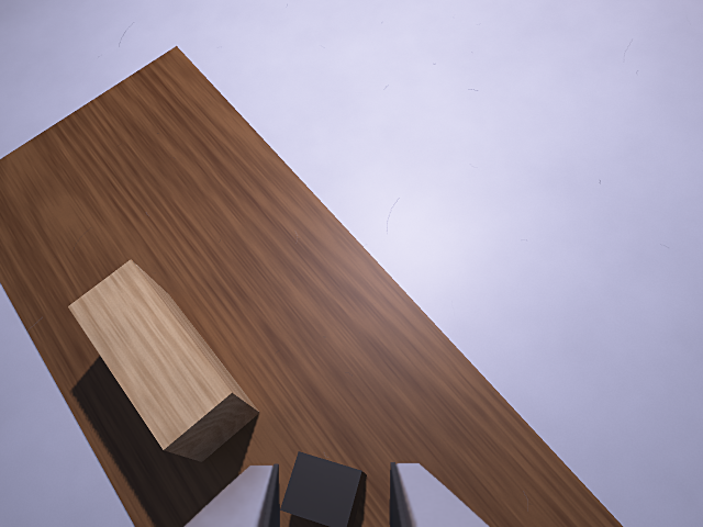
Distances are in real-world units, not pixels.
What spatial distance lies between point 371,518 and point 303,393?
0.268ft

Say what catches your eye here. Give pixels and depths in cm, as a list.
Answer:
- block [323,491]: 30.8 cm

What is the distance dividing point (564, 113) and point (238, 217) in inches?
9.72

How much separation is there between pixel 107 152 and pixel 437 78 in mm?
263

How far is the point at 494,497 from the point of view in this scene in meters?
0.324

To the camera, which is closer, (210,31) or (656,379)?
(656,379)

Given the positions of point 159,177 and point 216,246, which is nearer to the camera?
point 216,246

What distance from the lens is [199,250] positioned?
16.16 inches

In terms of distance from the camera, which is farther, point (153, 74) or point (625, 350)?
point (153, 74)

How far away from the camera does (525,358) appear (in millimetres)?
355

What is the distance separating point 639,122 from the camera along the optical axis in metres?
0.415

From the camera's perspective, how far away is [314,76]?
0.466m

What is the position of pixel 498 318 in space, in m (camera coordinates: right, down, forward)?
(0.092, 0.035, 0.367)

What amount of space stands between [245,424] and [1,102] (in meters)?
0.355

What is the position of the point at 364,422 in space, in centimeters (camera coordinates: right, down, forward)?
(0.8, 9.5, 34.9)

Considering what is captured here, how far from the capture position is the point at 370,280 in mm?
387

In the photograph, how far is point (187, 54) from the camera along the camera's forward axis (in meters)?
0.492

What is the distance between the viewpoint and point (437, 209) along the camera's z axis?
404 millimetres
